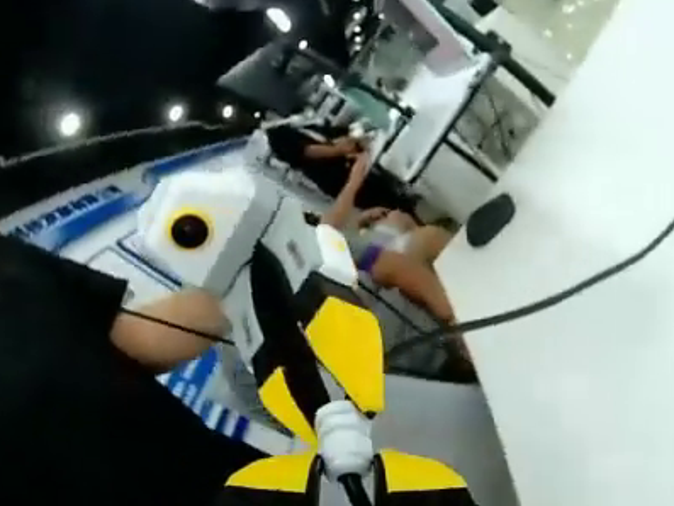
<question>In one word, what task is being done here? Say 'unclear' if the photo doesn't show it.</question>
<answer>Unclear</answer>
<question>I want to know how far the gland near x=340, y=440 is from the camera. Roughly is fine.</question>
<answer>~11 centimeters</answer>
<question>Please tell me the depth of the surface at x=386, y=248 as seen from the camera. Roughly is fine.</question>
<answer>~85 centimeters</answer>
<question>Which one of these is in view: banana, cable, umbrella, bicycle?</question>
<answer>Cable</answer>
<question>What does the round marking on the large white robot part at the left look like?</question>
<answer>Dark circle with a yellow ring</answer>
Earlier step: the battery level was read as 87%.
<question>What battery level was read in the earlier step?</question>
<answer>The battery level was read as 87%.</answer>
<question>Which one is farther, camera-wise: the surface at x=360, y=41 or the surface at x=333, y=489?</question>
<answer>the surface at x=360, y=41</answer>
